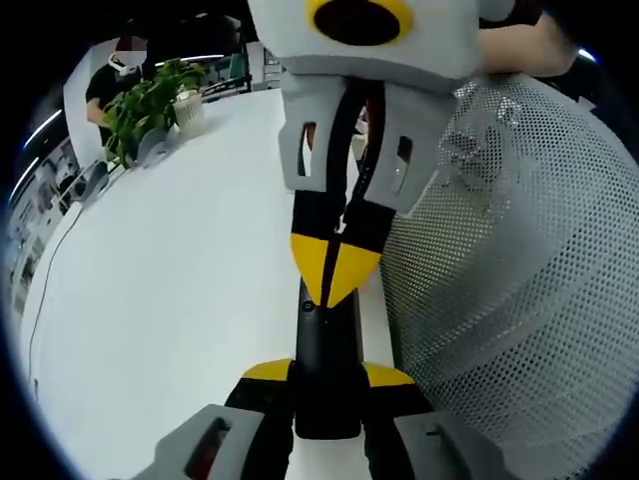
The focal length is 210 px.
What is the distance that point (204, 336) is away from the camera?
5.20 inches

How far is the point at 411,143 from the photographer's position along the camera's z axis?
0.256 ft

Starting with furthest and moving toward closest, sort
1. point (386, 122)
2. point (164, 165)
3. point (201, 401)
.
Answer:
point (164, 165)
point (201, 401)
point (386, 122)

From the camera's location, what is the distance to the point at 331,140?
0.282 ft

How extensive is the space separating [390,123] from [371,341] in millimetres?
130

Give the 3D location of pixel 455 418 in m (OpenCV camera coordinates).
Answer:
(0.043, 0.055, 0.048)

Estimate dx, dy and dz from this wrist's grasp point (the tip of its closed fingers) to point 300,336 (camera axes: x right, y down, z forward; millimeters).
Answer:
(-18, -1, 4)

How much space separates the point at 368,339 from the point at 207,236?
18.4 centimetres

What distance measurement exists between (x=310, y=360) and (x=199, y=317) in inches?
3.85

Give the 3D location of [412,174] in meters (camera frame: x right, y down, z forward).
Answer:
(0.037, -0.038, 0.085)

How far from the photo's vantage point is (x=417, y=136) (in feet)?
0.247

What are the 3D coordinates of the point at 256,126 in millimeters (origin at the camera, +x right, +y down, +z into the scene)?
(-183, -321, 417)

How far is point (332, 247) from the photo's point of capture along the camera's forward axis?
0.110m

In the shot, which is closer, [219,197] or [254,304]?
[254,304]

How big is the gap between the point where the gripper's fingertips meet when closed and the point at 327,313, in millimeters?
18

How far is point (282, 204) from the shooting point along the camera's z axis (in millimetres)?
223

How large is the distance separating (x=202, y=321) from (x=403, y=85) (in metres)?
0.196

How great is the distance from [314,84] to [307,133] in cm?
2.6

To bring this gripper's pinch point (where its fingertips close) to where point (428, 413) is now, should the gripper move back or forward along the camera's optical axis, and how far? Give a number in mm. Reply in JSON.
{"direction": "back", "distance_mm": 69}

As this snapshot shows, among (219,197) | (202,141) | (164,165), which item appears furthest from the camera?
(202,141)

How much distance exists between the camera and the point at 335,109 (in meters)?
0.077

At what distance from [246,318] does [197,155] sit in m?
0.379

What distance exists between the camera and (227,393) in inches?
4.29

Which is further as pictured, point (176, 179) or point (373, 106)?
point (176, 179)

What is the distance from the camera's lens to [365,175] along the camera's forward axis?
9.3 centimetres

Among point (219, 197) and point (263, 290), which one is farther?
point (219, 197)

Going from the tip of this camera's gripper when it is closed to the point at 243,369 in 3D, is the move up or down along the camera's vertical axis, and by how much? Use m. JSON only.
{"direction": "down", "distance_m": 0.025}
